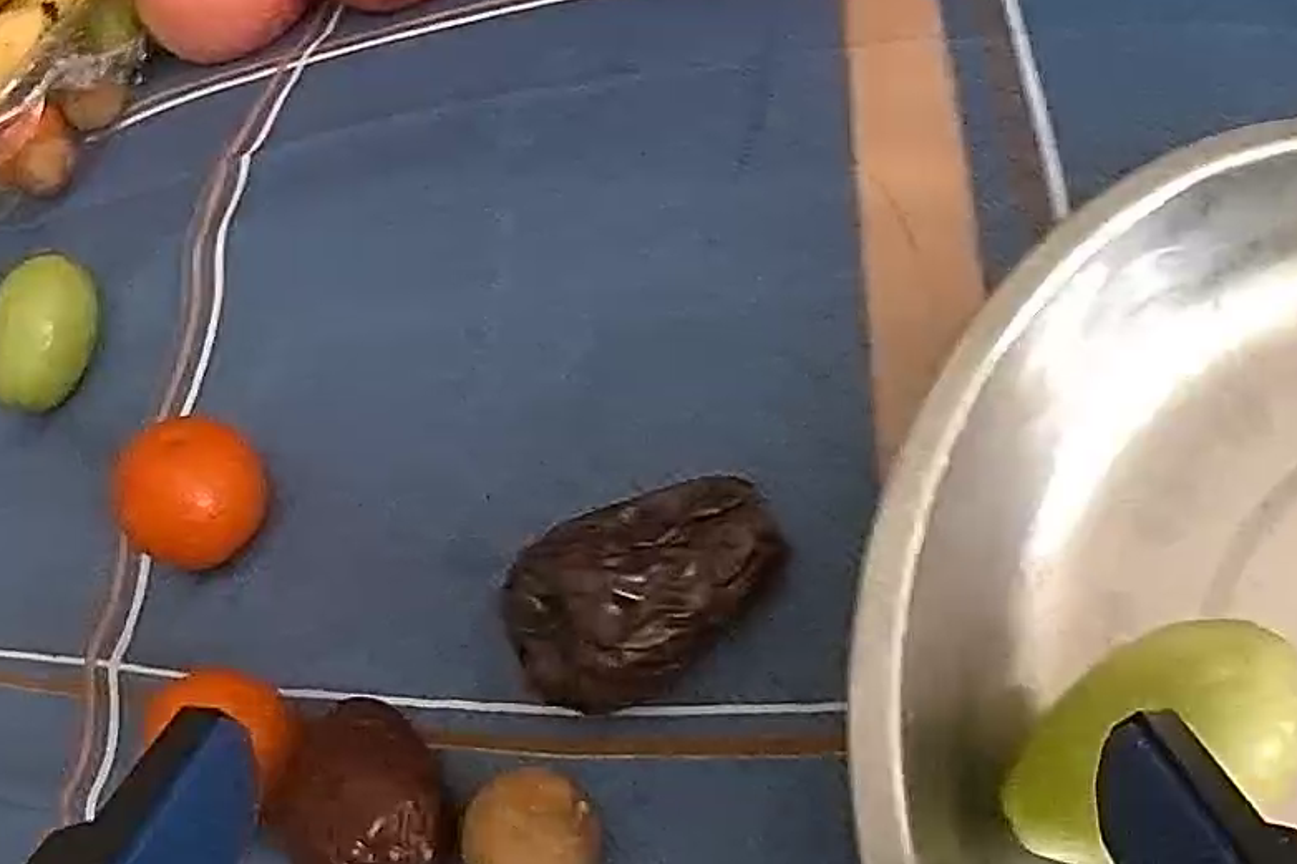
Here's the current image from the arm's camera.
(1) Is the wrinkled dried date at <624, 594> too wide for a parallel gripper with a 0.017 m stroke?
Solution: Yep.
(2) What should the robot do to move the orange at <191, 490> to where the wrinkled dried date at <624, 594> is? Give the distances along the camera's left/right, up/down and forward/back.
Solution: 0.104 m to the right; 0.015 m down; 0.043 m back.
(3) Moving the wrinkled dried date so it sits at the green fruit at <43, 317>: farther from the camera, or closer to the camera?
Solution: Farther.
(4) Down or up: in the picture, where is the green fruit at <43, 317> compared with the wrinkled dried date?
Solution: Up.
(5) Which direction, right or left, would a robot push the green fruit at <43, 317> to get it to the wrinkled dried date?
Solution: Right.
